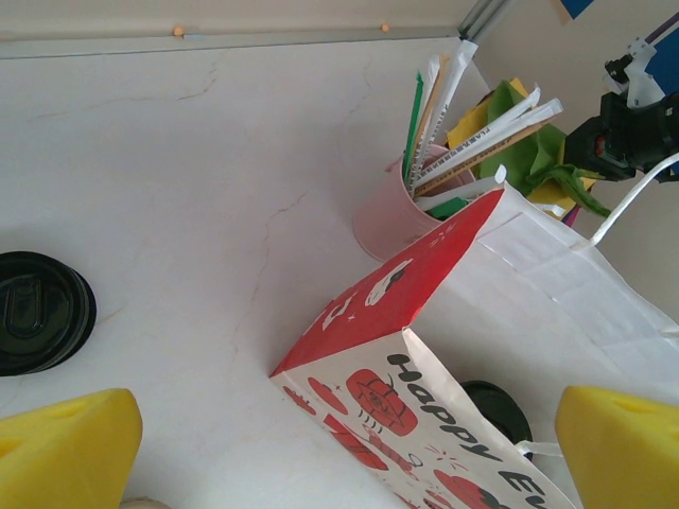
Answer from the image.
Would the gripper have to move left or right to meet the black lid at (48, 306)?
Left
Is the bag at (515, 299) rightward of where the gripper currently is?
Yes
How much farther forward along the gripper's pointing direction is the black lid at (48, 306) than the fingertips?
0.197 m
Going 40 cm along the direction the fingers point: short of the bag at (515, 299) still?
No
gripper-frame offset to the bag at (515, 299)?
0.124 m right, 0.088 m down, 0.189 m forward
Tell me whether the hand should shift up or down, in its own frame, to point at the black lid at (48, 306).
Down
